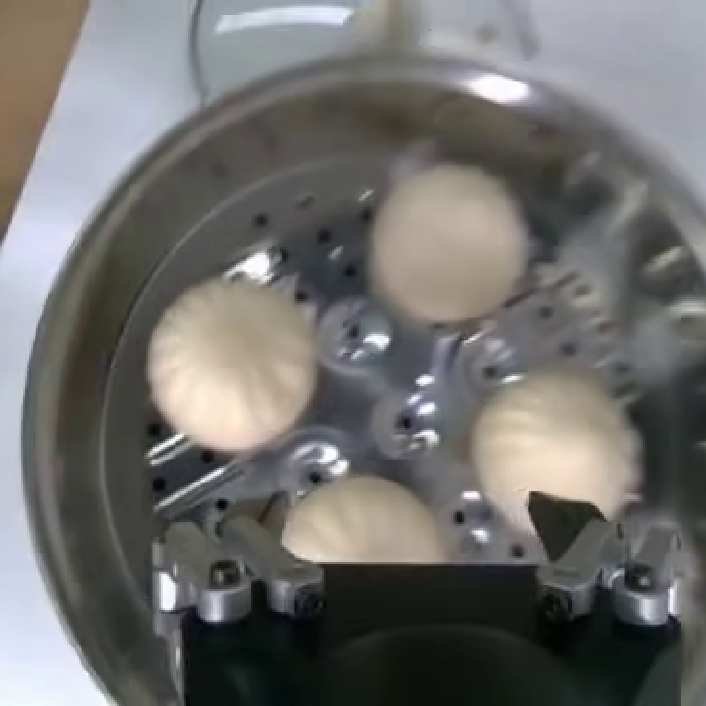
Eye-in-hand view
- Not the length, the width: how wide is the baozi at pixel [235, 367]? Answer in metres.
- Roughly 0.073 m.
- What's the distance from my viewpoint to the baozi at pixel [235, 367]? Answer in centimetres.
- Roughly 26.2 cm.
